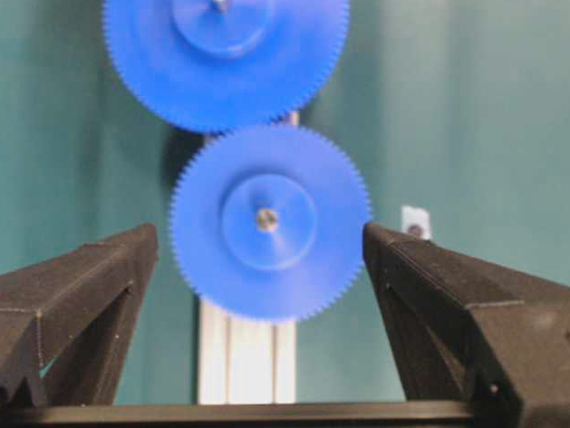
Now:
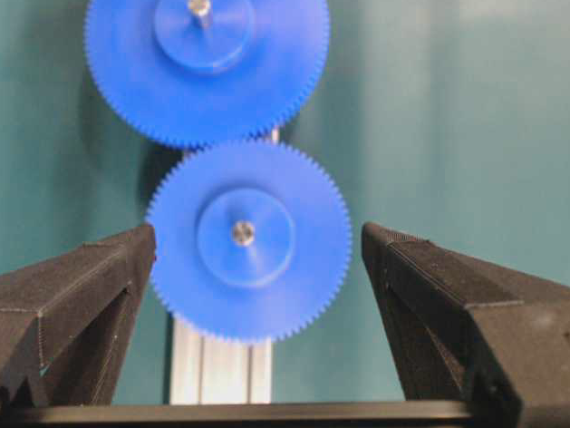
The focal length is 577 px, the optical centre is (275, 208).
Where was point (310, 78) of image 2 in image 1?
[330, 60]
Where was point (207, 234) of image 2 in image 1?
[230, 220]
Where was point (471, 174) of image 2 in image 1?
[492, 152]
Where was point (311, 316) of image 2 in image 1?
[333, 297]
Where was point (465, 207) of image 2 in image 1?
[486, 185]
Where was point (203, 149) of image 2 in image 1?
[225, 134]
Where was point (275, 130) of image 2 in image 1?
[295, 113]
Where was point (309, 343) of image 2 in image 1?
[332, 321]
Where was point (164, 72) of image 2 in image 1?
[184, 58]
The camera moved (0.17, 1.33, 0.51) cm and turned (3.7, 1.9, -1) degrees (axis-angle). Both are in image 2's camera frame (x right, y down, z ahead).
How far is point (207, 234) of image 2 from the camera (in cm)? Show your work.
In image 1: (230, 220)
Lens distortion: small
With the camera's turn undone = (230, 220) rotated by (-3.7, -1.9, 1) degrees = (210, 257)
Disparity in y = 257 - 234 = 23 px
Pixels from centre = 257 - 208 = 49 px
Depth = (focal length * move down - pixels from centre * move ahead) / disparity = (577 * 1.33 - 49 * 0.51) / 23 = (767.41 - 24.99) / 23 = 742.42 / 23 = 32.3 cm
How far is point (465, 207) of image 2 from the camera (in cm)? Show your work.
In image 1: (486, 185)
Lens distortion: small
With the camera's turn undone = (486, 185) rotated by (-3.7, -1.9, 1) degrees = (465, 226)
Disparity in y = 226 - 207 = 19 px
Pixels from centre = 226 - 208 = 18 px
Depth = (focal length * move down - pixels from centre * move ahead) / disparity = (577 * 1.33 - 18 * 0.51) / 19 = (767.41 - 9.18) / 19 = 758.23 / 19 = 39.9 cm
